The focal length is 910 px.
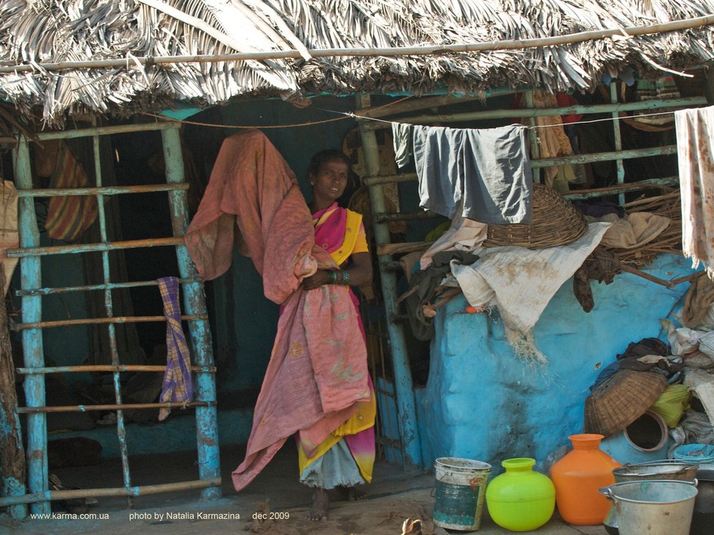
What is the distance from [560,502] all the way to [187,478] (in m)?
2.30

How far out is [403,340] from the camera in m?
5.60

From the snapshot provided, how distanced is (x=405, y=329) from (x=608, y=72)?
7.46 ft

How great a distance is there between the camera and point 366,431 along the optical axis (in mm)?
5004

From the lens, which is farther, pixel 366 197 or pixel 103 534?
pixel 366 197

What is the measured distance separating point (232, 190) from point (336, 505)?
181 centimetres

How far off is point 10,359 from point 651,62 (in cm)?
371

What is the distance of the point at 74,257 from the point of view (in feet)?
21.4

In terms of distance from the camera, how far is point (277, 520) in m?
4.68

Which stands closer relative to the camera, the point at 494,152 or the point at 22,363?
the point at 494,152

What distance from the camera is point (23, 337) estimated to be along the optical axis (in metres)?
4.91

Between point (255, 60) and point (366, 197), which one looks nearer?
point (255, 60)

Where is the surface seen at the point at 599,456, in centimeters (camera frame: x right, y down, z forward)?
(122, 95, 458)

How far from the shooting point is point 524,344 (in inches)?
206

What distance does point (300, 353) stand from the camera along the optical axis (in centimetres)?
489

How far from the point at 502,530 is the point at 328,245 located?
1.78 metres

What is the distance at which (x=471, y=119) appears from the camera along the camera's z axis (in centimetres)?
536

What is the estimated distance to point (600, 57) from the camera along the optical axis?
4.72 m

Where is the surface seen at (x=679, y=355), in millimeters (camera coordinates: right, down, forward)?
(1858, 507, 5227)

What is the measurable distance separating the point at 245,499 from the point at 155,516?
1.72 ft

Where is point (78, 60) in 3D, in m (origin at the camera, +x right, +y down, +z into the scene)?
(-1.35, -1.01, 4.45)
